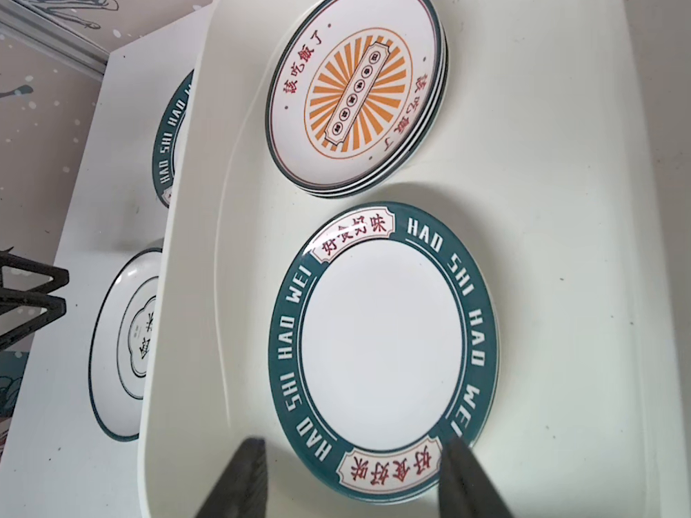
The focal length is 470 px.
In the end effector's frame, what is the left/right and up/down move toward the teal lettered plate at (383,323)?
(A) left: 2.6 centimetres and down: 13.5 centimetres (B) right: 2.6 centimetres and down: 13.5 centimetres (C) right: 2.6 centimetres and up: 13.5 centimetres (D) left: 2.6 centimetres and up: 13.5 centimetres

(B) right: 2.6 centimetres and down: 13.5 centimetres

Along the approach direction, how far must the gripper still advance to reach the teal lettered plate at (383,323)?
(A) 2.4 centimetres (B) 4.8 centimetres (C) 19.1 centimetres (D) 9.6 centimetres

(C) 19.1 centimetres

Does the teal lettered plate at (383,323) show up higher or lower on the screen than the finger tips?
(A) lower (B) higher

(B) higher

